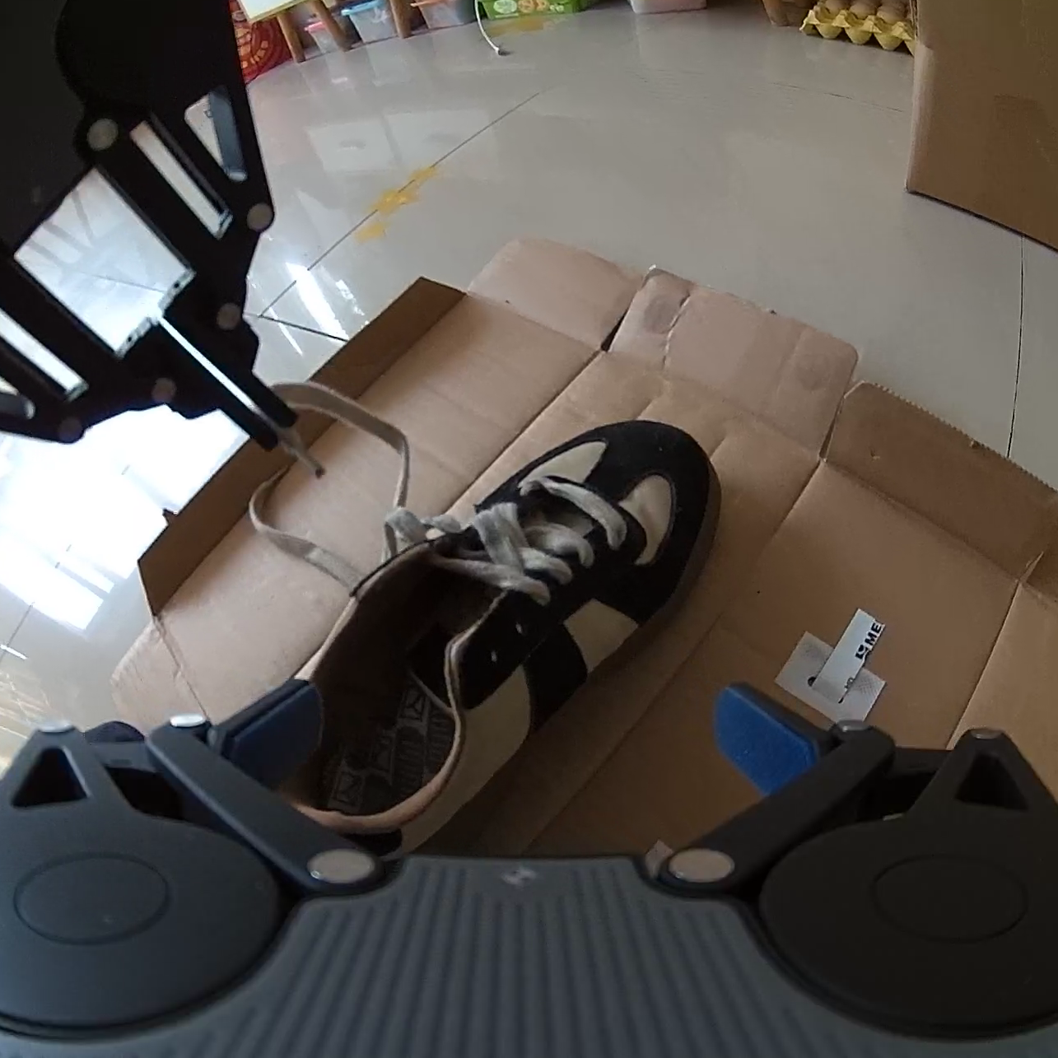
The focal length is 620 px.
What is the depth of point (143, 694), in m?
0.34
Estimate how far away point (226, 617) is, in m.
0.35
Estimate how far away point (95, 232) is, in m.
0.99
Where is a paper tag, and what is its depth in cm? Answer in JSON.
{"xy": [810, 654], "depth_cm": 25.7}
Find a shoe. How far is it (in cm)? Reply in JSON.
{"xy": [486, 621], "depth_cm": 19.8}
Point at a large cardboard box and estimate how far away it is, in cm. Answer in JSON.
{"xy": [1021, 613], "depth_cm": 23.1}
